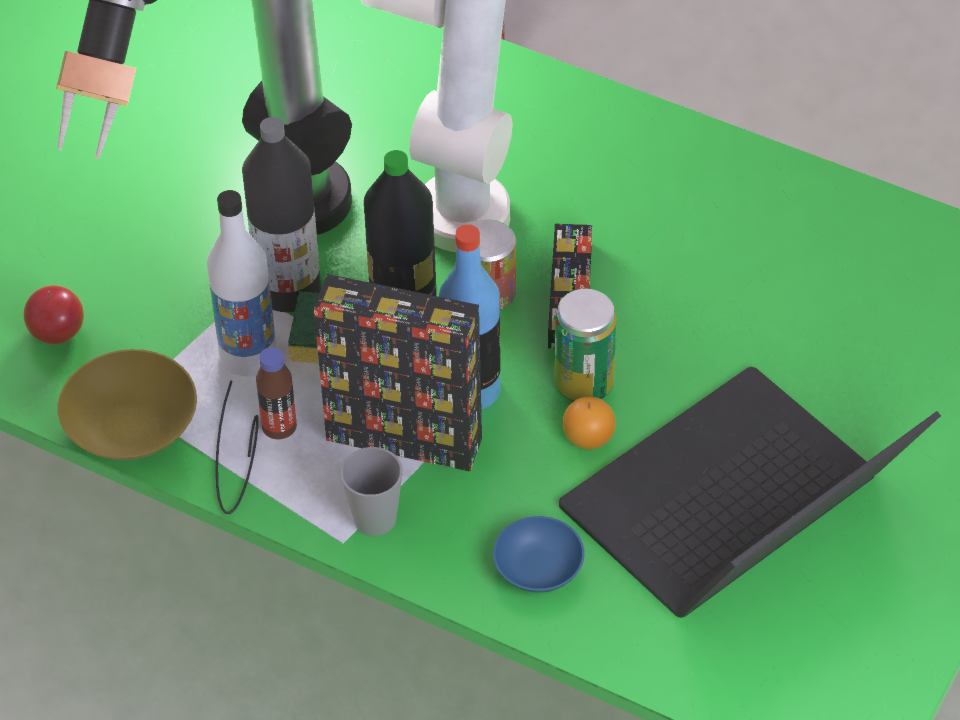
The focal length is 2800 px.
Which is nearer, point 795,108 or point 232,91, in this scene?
point 232,91

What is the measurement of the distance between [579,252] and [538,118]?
29.5 cm

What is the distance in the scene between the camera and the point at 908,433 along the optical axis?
3.34 m

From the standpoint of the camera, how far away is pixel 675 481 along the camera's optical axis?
3537 mm

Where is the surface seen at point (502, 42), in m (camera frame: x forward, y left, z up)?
(4.061, -0.033, 0.461)

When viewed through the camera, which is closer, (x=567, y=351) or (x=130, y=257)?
(x=567, y=351)

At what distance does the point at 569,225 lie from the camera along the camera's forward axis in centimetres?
378.0

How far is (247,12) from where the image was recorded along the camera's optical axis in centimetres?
410.9

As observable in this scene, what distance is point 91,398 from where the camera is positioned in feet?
11.91

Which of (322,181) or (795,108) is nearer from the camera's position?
(322,181)

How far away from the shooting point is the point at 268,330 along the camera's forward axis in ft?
11.89

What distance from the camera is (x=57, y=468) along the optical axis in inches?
180.32

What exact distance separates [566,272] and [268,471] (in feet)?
1.61

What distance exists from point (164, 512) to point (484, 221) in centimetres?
106.7

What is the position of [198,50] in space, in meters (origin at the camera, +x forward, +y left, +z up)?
(4.060, 0.408, 0.449)

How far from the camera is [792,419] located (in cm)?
359.7

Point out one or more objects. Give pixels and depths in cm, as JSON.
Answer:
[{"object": "cup", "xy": [372, 488], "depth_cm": 351.5}]

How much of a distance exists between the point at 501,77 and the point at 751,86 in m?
1.20
